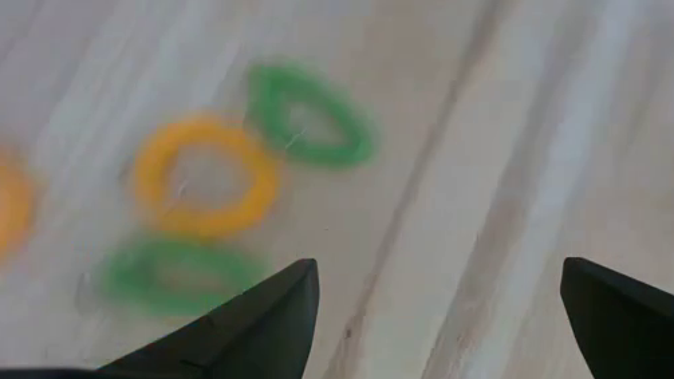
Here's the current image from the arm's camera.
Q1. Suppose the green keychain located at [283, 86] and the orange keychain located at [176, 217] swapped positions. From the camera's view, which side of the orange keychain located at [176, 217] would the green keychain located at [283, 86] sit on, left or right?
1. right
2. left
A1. 2

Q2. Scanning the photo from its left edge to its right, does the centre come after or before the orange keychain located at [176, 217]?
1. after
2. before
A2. 1

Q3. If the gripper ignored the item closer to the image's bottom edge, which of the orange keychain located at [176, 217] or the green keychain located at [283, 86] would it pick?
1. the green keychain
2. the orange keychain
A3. 1

